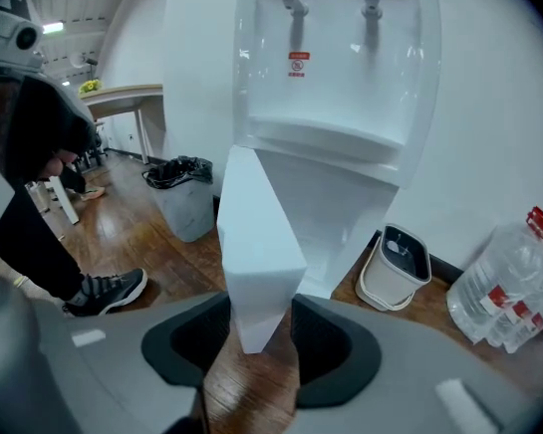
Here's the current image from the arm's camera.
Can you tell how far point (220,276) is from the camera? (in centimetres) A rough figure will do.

45 cm.

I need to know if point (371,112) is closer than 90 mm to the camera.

No.

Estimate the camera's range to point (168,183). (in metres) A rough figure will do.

0.38 m, roughly.

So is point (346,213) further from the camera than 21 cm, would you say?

Yes.

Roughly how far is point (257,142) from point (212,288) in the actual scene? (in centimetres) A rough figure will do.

Best guess: 41 cm.

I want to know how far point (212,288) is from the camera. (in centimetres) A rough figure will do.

It's 41 cm away.

